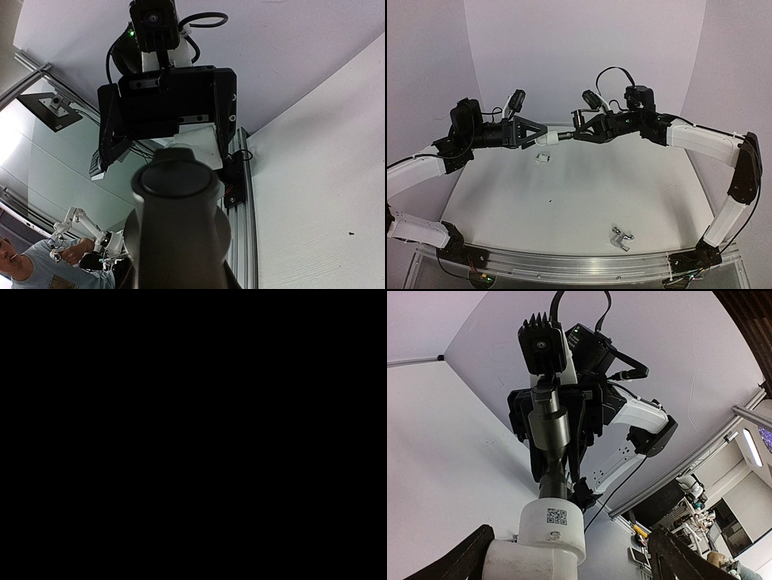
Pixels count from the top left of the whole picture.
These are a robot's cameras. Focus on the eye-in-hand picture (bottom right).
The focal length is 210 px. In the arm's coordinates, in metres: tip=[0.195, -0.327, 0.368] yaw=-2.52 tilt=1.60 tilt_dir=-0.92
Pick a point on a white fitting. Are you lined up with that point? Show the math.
White fitting: pixel (545, 541)
Going straight down, the gripper lands at: (571, 537)
Error right in the picture: about -0.012 m
Error up in the picture: about -0.006 m
Picture right, in the arm's axes = (cos(yaw), sin(yaw)) = (cos(-2.52), sin(-2.52)) = (-0.813, -0.582)
Picture up, in the arm's axes = (-sin(yaw), cos(yaw)) = (0.582, -0.813)
Move = error right * picture right + error up * picture up = -0.012 * (-0.813, -0.582) + (-0.006) * (0.582, -0.813) = (0.006, 0.012) m
Target = tip + move = (0.195, -0.327) + (0.006, 0.012) = (0.201, -0.315) m
Distance to move = sqrt(0.006^2 + 0.012^2) = 0.013 m
Lined up (within 0.02 m)? 0.013 < 0.02, so yes
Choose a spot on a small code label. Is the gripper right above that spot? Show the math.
Small code label: pixel (555, 517)
Going straight down, the gripper lands at: (571, 537)
Error right in the picture: about -0.010 m
Error up in the picture: about 0.008 m
Picture right, in the arm's axes = (cos(yaw), sin(yaw)) = (cos(-2.52), sin(-2.52)) = (-0.813, -0.582)
Picture up, in the arm's axes = (-sin(yaw), cos(yaw)) = (0.582, -0.813)
Move = error right * picture right + error up * picture up = -0.010 * (-0.813, -0.582) + 0.008 * (0.582, -0.813) = (0.013, -0.001) m
Target = tip + move = (0.195, -0.327) + (0.013, -0.001) = (0.208, -0.328) m
Distance to move = sqrt(0.013^2 + (-0.001)^2) = 0.013 m
Lined up (within 0.02 m)? 0.013 < 0.02, so yes
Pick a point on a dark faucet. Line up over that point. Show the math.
Dark faucet: pixel (550, 430)
Going straight down, the gripper lands at: (571, 537)
Error right in the picture: about -0.033 m
Error up in the picture: about 0.064 m
Picture right, in the arm's axes = (cos(yaw), sin(yaw)) = (cos(-2.52), sin(-2.52)) = (-0.813, -0.582)
Picture up, in the arm's axes = (-sin(yaw), cos(yaw)) = (0.582, -0.813)
Move = error right * picture right + error up * picture up = -0.033 * (-0.813, -0.582) + 0.064 * (0.582, -0.813) = (0.064, -0.033) m
Target = tip + move = (0.195, -0.327) + (0.064, -0.033) = (0.259, -0.360) m
Distance to move = sqrt(0.064^2 + (-0.033)^2) = 0.072 m
Lined up before moving (within 0.02 m)? 0.072 >= 0.02, so no
